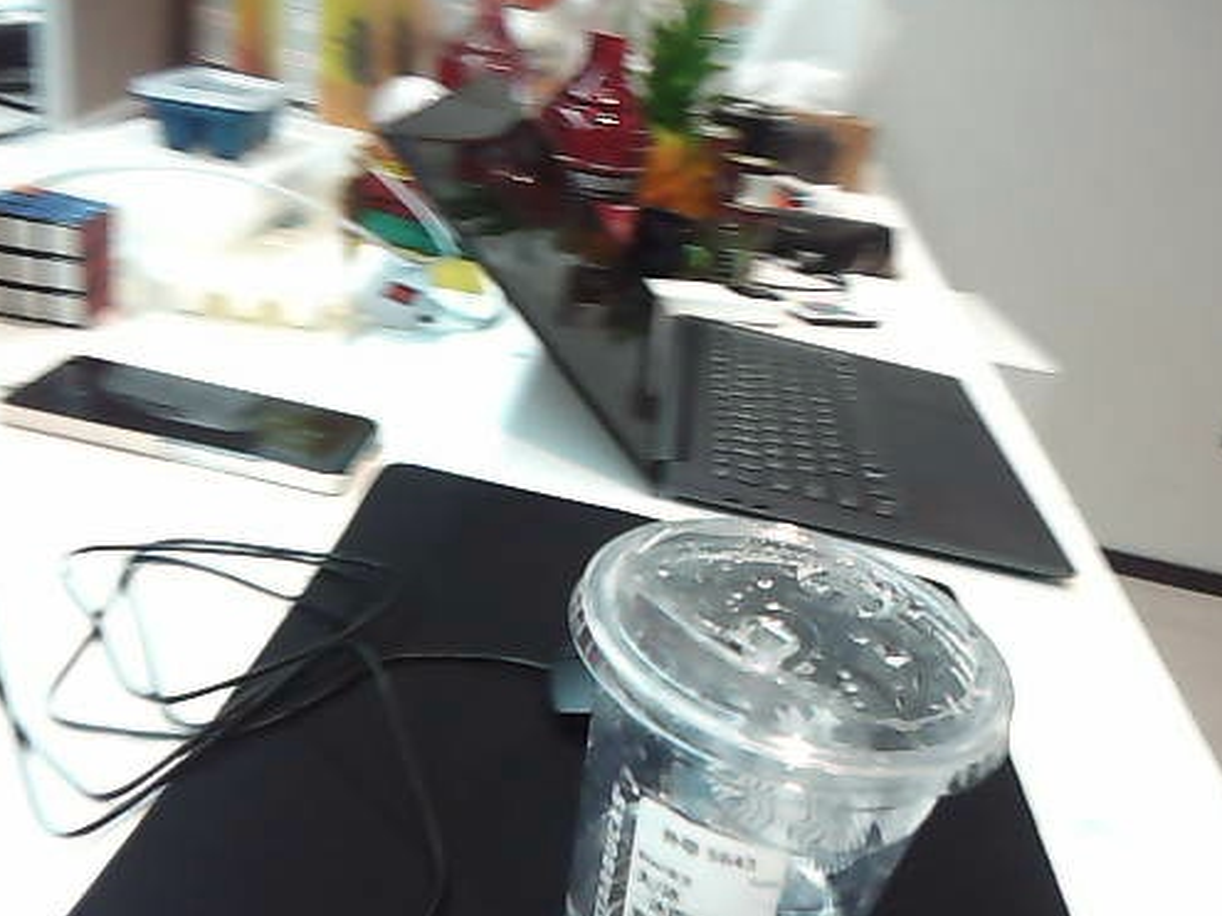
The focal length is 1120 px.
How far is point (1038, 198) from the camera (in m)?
1.845
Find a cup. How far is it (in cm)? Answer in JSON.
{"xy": [796, 692], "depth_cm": 22.3}
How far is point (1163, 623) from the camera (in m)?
2.102
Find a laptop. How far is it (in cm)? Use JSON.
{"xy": [746, 420], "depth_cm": 66.4}
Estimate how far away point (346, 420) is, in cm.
55.7
